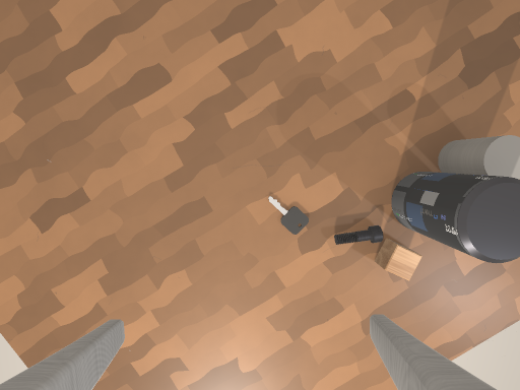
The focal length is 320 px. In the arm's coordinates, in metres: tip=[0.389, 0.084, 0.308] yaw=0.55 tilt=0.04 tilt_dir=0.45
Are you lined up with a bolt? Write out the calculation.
Bolt: at (361, 236)
Where the gripper would land: (250, 224)
Gap right in the picture ≈ 0.120 m
Gap up in the picture ≈ -0.013 m
Picture right, in the arm's axes = (cos(yaw), sin(yaw)) = (cos(0.55), sin(0.55)) = (0.853, 0.523)
Picture up, in the arm's axes = (-sin(yaw), cos(yaw)) = (-0.523, 0.853)
Move = gap right * picture right + gap up * picture up = 0.120 * (0.853, 0.523) + (-0.013) * (-0.523, 0.853) = (0.109, 0.052) m
Target = tip + move = (0.389, 0.084) + (0.109, 0.052) = (0.498, 0.136) m
Distance to move = sqrt(0.109^2 + 0.052^2) = 0.121 m
Lined up (within 0.02 m)? 0.121 >= 0.02, so no
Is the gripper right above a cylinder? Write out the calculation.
Cylinder: at (482, 156)
Where the gripper would land: (250, 224)
Gap right in the picture ≈ 0.210 m
Gap up in the picture ≈ 0.069 m
Picture right, in the arm's axes = (cos(yaw), sin(yaw)) = (cos(0.55), sin(0.55)) = (0.853, 0.523)
Picture up, in the arm's axes = (-sin(yaw), cos(yaw)) = (-0.523, 0.853)
Move = gap right * picture right + gap up * picture up = 0.210 * (0.853, 0.523) + 0.069 * (-0.523, 0.853) = (0.143, 0.169) m
Target = tip + move = (0.389, 0.084) + (0.143, 0.169) = (0.532, 0.253) m
Distance to move = sqrt(0.143^2 + 0.169^2) = 0.221 m
Lined up (within 0.02 m)? 0.221 >= 0.02, so no
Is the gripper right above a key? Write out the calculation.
Key: at (290, 217)
Where the gripper would land: (250, 224)
Gap right in the picture ≈ 0.046 m
Gap up in the picture ≈ 0.007 m
Picture right, in the arm's axes = (cos(yaw), sin(yaw)) = (cos(0.55), sin(0.55)) = (0.853, 0.523)
Picture up, in the arm's axes = (-sin(yaw), cos(yaw)) = (-0.523, 0.853)
Move = gap right * picture right + gap up * picture up = 0.046 * (0.853, 0.523) + 0.007 * (-0.523, 0.853) = (0.036, 0.030) m
Target = tip + move = (0.389, 0.084) + (0.036, 0.030) = (0.425, 0.114) m
Distance to move = sqrt(0.036^2 + 0.030^2) = 0.047 m
Lined up (within 0.02 m)? 0.047 >= 0.02, so no
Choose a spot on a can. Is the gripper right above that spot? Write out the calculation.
Can: at (462, 212)
Where the gripper would land: (250, 224)
Gap right in the picture ≈ 0.159 m
Gap up in the picture ≈ 0.029 m
Picture right, in the arm's axes = (cos(yaw), sin(yaw)) = (cos(0.55), sin(0.55)) = (0.853, 0.523)
Picture up, in the arm's axes = (-sin(yaw), cos(yaw)) = (-0.523, 0.853)
Move = gap right * picture right + gap up * picture up = 0.159 * (0.853, 0.523) + 0.029 * (-0.523, 0.853) = (0.120, 0.108) m
Target = tip + move = (0.389, 0.084) + (0.120, 0.108) = (0.509, 0.192) m
Distance to move = sqrt(0.120^2 + 0.108^2) = 0.161 m
Lined up (within 0.02 m)? 0.161 >= 0.02, so no
